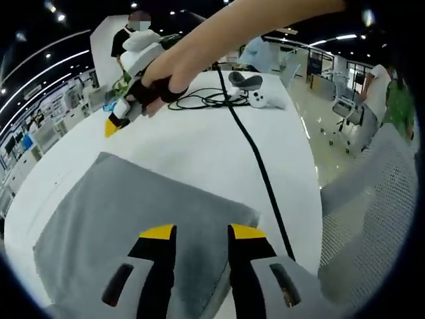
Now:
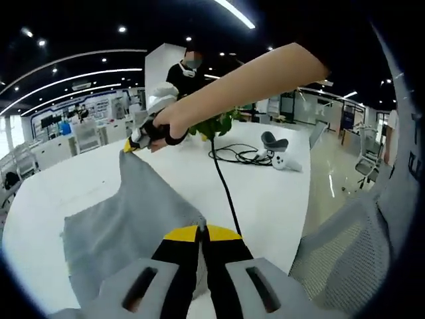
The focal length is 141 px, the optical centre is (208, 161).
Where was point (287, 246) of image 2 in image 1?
[308, 209]
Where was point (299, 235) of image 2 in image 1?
[317, 188]
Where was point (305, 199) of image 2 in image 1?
[304, 139]
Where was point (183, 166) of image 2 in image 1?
[139, 127]
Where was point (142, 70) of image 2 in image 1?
[89, 51]
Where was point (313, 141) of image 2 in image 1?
[285, 82]
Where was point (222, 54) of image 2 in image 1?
[172, 13]
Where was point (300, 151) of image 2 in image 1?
[278, 88]
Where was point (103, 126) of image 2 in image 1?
[60, 121]
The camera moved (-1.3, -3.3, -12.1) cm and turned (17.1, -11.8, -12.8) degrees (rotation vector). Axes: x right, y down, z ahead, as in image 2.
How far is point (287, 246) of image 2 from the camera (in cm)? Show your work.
Match in image 1: (308, 209)
Lens distortion: too large to triangulate
Depth by eye ≈ 21.8 cm
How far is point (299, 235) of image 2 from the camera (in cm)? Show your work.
Match in image 1: (317, 188)
Lens distortion: too large to triangulate
Depth by eye ≈ 23.7 cm
